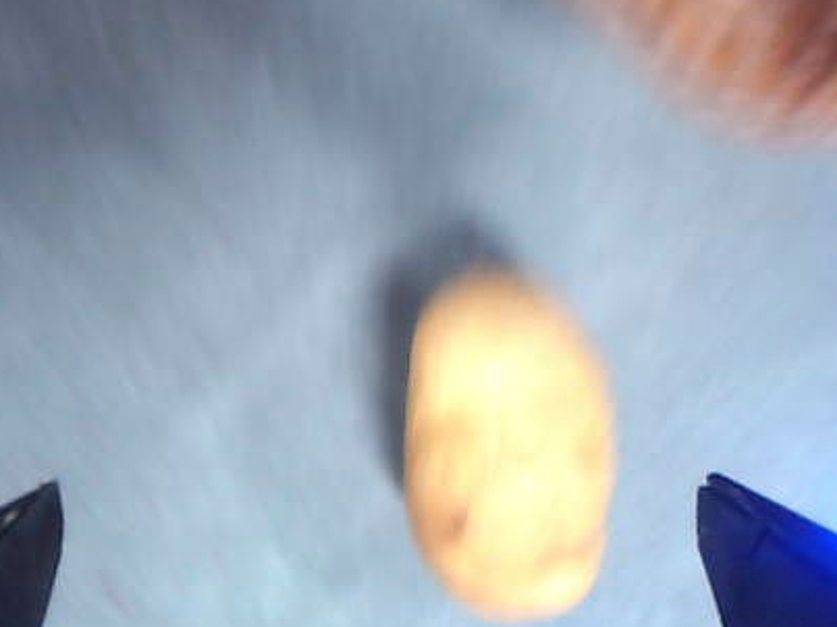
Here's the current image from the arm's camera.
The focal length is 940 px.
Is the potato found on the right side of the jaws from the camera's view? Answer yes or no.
yes
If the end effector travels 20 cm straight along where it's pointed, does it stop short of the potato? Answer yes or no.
no
